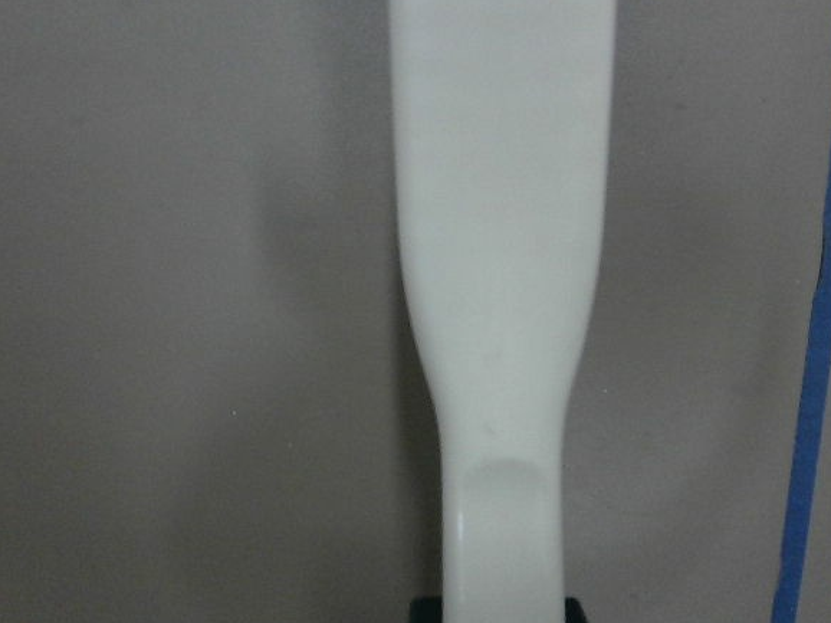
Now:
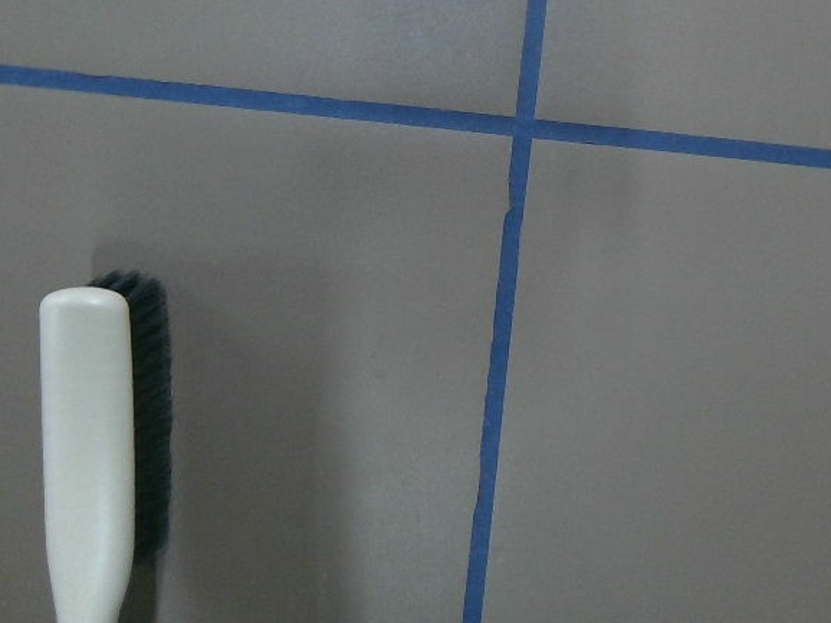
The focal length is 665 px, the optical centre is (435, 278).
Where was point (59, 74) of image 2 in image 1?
out of view
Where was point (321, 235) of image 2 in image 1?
out of view
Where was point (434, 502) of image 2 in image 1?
[757, 284]
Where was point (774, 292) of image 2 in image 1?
out of view
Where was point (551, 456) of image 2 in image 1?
out of view
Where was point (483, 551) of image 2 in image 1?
[824, 350]
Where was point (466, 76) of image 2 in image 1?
out of view
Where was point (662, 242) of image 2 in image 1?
out of view
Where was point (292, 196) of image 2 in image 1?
out of view
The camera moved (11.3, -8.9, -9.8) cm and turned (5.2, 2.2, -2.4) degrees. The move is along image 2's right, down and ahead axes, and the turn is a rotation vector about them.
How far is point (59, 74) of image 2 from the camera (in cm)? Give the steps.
In image 1: out of view, so can't triangulate
Estimated depth ≈ 34.4 cm
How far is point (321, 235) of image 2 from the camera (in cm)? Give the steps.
In image 1: out of view, so can't triangulate
Estimated depth ≈ 34.9 cm
